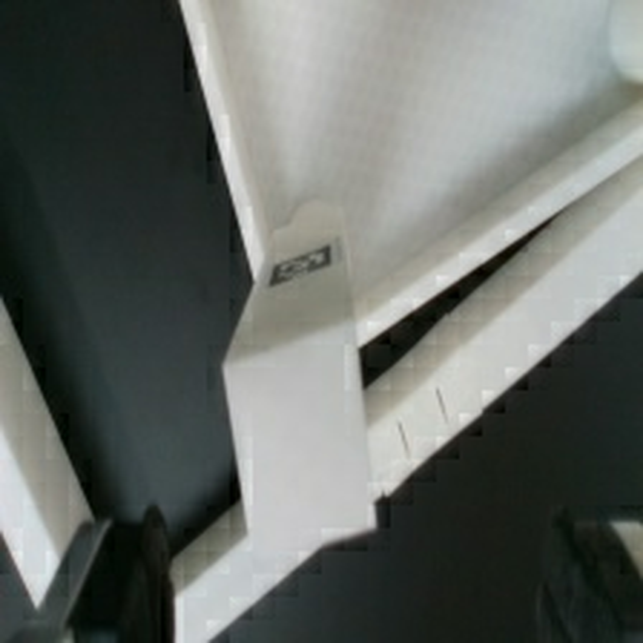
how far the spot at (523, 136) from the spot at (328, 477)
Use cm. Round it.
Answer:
approximately 16 cm
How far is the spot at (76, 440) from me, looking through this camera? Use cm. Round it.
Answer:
approximately 25 cm
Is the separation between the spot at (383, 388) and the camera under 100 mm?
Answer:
nope
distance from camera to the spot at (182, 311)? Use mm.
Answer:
approximately 235 mm
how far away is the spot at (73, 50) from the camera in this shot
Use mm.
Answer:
approximately 215 mm
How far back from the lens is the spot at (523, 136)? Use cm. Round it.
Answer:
approximately 22 cm
